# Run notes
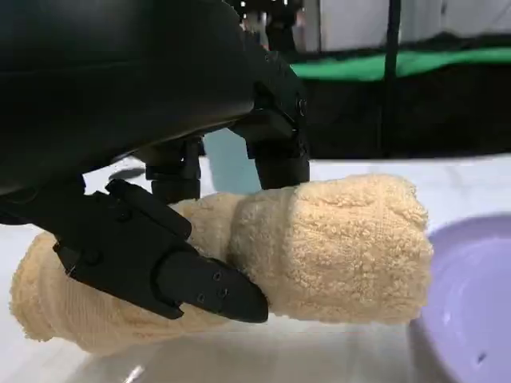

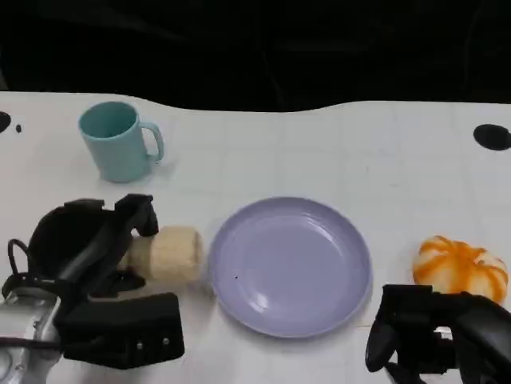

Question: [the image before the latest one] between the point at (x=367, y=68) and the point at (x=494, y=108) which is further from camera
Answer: the point at (x=367, y=68)

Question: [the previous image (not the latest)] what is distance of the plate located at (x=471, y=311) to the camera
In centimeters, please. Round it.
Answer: 18 cm

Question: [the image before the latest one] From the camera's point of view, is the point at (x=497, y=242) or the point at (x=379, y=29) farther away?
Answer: the point at (x=379, y=29)

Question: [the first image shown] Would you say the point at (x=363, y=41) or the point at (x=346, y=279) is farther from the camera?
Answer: the point at (x=363, y=41)

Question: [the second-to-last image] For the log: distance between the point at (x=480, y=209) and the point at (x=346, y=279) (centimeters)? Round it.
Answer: 26 cm

